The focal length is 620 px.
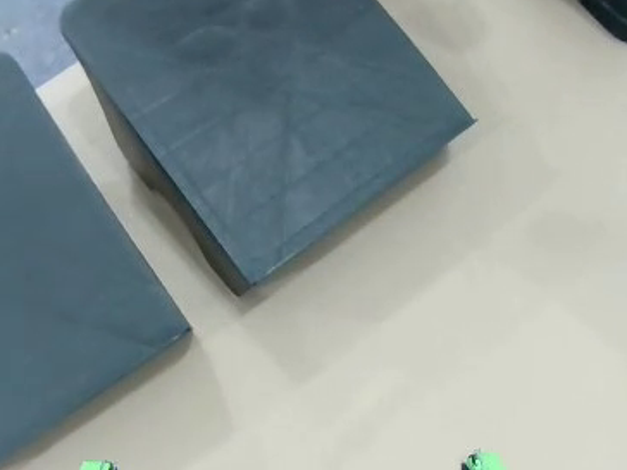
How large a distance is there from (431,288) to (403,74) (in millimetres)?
165

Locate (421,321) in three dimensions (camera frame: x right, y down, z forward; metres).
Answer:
(0.082, 0.064, 0.466)

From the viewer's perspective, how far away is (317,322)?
1.520 feet

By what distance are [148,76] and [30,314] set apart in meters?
0.184

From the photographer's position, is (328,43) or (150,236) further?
(150,236)

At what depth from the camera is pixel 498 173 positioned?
517mm

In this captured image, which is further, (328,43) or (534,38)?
(534,38)

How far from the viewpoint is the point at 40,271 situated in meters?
0.383

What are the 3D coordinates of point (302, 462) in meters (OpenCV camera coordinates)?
(-0.007, 0.162, 0.424)

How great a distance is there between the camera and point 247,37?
1.450ft

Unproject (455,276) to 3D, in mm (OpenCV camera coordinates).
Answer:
(112, 31, 481)

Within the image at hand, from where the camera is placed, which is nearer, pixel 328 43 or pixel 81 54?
pixel 81 54

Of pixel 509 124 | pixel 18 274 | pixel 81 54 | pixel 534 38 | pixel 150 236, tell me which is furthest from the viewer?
pixel 534 38

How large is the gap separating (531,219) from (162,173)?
299mm

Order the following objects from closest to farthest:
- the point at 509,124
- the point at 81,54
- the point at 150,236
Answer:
the point at 81,54, the point at 150,236, the point at 509,124

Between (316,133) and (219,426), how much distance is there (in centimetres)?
22.1

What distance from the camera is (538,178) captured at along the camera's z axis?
0.517m

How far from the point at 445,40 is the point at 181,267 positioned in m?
0.324

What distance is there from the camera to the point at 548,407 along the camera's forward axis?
444 mm

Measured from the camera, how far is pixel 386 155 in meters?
0.447

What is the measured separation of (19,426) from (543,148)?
47.6 cm

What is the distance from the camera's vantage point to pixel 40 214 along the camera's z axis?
0.389 m

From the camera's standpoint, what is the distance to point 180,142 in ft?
1.371
